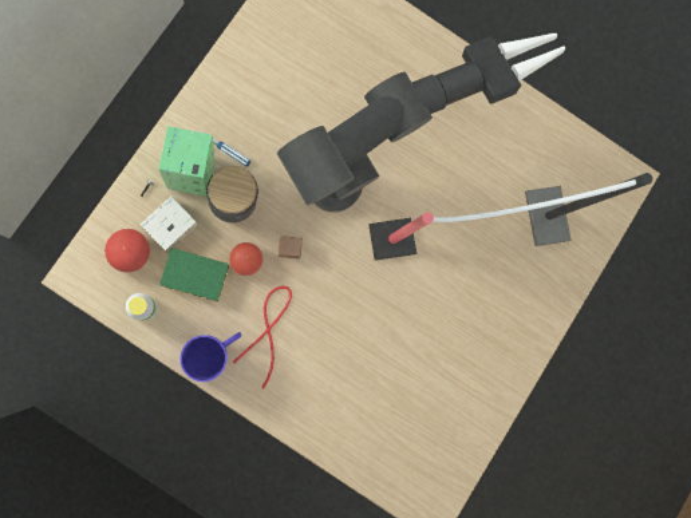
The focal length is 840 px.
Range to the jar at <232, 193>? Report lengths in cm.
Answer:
143 cm.
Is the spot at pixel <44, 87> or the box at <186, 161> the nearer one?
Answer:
The box at <186, 161>.
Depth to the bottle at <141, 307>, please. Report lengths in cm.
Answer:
140 cm.
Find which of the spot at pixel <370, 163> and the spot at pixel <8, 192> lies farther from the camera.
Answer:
The spot at pixel <8, 192>.
